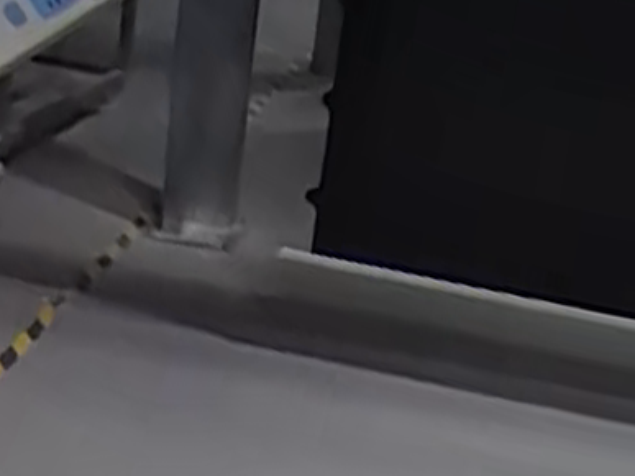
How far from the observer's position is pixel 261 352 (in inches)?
102.65

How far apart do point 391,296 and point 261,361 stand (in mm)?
318

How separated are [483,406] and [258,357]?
0.496 metres

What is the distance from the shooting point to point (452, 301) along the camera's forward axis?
2374 millimetres

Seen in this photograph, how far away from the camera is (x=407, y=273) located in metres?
2.432

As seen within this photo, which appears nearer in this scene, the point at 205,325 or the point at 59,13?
the point at 59,13

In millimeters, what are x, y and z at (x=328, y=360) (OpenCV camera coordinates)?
(26, 281, 2739)

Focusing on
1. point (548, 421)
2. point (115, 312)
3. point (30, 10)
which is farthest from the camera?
point (115, 312)

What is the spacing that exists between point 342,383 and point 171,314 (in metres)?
0.423

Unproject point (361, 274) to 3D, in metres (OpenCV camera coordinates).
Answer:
(0.093, 0.078, 2.507)

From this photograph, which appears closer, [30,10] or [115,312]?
[30,10]

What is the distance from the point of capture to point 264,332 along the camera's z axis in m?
2.607

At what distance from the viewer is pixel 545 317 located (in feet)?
8.630

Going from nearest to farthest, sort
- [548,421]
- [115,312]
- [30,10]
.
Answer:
[30,10], [548,421], [115,312]

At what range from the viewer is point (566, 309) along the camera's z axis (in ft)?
8.486

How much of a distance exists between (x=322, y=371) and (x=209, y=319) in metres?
0.289

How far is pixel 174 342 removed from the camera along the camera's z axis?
2654 millimetres

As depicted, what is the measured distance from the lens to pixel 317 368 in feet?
9.016

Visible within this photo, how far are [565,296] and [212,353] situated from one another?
772 mm

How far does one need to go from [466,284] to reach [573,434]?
14.96 inches

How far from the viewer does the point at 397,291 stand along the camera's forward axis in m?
2.474

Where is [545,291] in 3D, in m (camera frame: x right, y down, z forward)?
(0.473, 0.111, 2.457)
